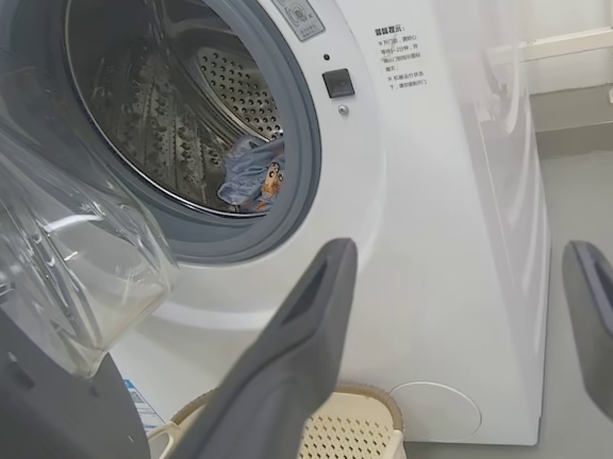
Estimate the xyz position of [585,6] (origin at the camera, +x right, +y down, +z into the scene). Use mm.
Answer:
(646, -533, 1105)

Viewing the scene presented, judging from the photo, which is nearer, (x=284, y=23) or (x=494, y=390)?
(x=284, y=23)

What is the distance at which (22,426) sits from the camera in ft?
0.91

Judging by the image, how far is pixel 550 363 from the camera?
677 millimetres

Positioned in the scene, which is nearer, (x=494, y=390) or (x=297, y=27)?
(x=297, y=27)

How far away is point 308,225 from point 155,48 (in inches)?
20.46

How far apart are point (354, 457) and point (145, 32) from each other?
0.69 metres

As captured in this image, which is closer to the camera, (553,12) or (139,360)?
(139,360)

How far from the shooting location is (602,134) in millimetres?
1081

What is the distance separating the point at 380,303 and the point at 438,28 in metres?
0.27

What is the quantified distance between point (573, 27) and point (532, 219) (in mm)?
738

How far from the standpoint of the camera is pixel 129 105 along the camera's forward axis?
0.84 m

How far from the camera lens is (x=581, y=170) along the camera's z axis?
1.08 m

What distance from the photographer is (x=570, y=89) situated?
1258mm

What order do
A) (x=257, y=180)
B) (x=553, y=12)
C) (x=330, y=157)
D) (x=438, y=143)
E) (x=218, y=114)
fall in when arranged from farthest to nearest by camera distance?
1. (x=553, y=12)
2. (x=218, y=114)
3. (x=257, y=180)
4. (x=330, y=157)
5. (x=438, y=143)

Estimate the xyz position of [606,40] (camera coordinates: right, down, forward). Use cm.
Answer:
(69.0, -44.9, 109.0)

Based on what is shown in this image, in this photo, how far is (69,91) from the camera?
64.0 cm

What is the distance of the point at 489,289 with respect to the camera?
0.46m

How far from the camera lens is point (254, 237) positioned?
56.2cm

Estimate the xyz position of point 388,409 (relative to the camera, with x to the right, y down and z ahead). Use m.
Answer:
(0.084, 0.188, 0.544)

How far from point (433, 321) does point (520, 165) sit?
0.854ft

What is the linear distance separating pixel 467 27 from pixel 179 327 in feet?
1.52

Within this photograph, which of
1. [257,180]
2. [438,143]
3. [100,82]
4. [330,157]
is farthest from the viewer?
[100,82]
